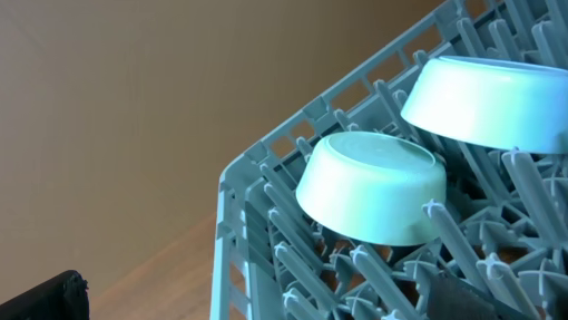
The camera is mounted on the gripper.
Need depth of point 23,118 from the camera. Measure in metres. Number only. -> 0.57
how much farther is point 180,11 compared to point 281,166
Measure in metres. Number only. -> 0.08
I want to know how far point 23,118 is from point 196,202. Measure in metres. Number only. -> 0.32
What's the depth of point 23,84 in this frame? Measure in metres. Number only. -> 0.55
How far away does point 94,177 sit from the point where this was shot? Measure in metres. Number only. -> 0.62
Estimate how far from the lens point 258,131 is. Measure in metres. Number only. -> 0.62
How far does the camera sit from point 196,202? Measure in metres. Number only. -> 0.66
